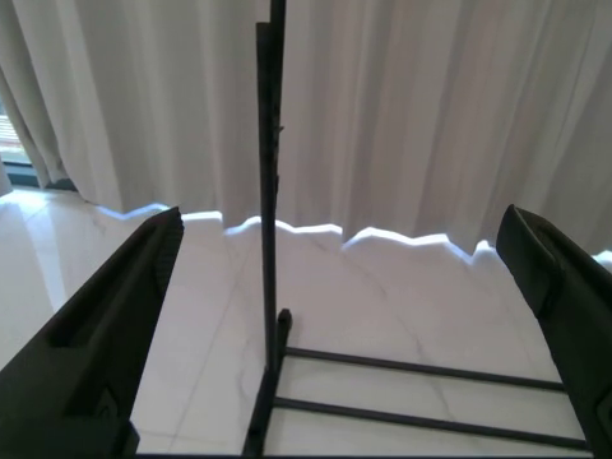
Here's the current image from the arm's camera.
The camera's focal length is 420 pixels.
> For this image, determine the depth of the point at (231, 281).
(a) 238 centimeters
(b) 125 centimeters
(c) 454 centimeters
b
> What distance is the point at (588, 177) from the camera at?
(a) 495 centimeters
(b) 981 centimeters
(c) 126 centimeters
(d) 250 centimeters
c
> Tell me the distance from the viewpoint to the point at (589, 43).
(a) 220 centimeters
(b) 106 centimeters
b
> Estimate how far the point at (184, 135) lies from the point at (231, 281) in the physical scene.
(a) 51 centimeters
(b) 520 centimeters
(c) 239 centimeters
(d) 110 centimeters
a
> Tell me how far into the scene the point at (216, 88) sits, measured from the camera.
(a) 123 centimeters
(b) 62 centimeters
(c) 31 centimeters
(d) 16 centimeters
a
